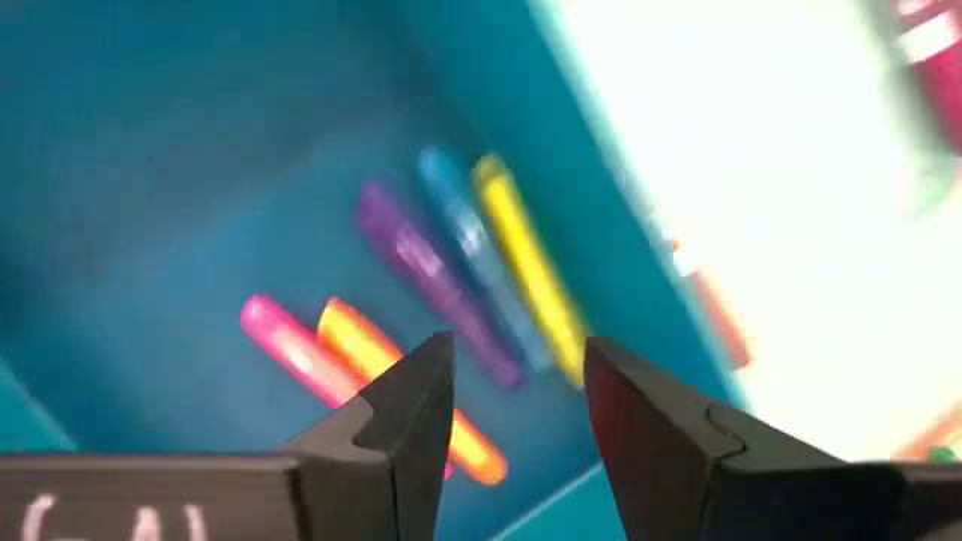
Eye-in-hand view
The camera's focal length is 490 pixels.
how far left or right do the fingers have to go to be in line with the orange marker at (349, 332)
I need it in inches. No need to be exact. Left: 2 in
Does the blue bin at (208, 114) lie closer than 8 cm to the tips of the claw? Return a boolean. False
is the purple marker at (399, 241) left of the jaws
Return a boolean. True
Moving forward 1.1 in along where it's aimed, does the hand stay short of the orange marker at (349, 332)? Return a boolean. True
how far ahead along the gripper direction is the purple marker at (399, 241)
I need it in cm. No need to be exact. 5 cm
